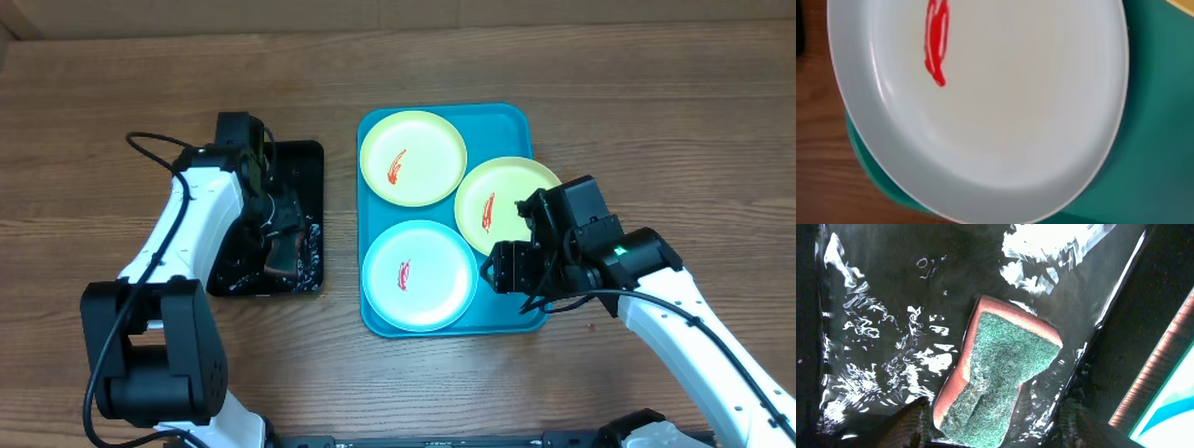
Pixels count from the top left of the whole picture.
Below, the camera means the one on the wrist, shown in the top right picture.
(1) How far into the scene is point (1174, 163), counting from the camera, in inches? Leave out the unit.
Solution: 7.4
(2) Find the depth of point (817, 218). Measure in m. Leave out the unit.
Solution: 0.382
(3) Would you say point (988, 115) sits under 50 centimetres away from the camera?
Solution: Yes.
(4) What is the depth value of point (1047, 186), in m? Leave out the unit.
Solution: 0.224
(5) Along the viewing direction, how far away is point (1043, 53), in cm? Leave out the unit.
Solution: 21.1
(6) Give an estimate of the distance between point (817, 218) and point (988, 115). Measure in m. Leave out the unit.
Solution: 0.212
